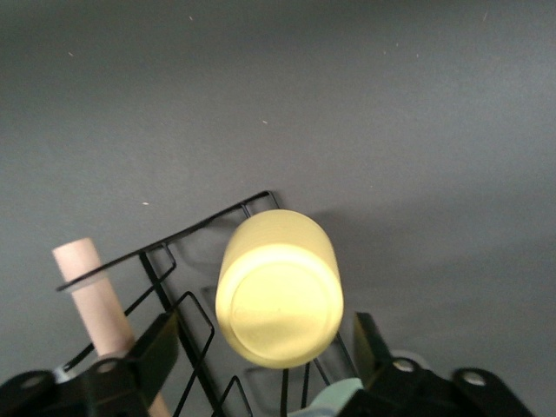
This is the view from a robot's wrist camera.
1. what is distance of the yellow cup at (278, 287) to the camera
14.8 cm
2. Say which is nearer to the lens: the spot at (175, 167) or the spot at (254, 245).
The spot at (254, 245)
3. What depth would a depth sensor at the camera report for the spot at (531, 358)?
29.5 cm
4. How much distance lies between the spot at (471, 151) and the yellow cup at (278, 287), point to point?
23.1 cm
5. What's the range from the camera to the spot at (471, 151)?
28.6 cm
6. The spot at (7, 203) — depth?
30.9 cm
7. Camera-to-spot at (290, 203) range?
29.6 cm
